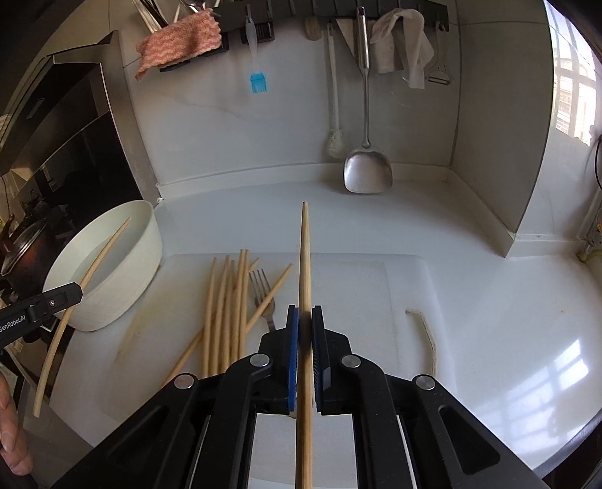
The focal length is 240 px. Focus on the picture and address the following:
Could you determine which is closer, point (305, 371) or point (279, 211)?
point (305, 371)

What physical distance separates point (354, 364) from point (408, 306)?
0.674ft

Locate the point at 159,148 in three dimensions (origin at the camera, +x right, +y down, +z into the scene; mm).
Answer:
(-361, -252, 498)

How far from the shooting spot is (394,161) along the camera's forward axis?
49.6cm

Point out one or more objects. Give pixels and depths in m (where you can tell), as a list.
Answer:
- peeler [440,72]
- basin [119,267]: 0.254 m
- blue brush [258,82]: 0.354 m
- chopsticks [228,305]: 0.258 m
- fork [263,294]: 0.282 m
- metal spatula [367,166]: 0.427 m

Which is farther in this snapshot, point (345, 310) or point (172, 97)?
point (172, 97)

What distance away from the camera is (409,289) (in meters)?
0.267

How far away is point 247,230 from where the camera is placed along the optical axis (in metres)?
0.405

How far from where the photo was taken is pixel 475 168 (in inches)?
14.95

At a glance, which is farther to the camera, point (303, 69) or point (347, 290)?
point (303, 69)

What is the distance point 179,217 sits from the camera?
0.480 metres

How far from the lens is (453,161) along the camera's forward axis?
0.466 m

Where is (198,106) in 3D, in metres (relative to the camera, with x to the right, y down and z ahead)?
(-0.229, -0.313, 0.437)

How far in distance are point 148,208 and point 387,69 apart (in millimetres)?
527

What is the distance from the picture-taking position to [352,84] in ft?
1.299

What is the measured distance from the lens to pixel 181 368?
0.211m

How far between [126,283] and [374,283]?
339 millimetres

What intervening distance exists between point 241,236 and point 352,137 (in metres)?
0.309
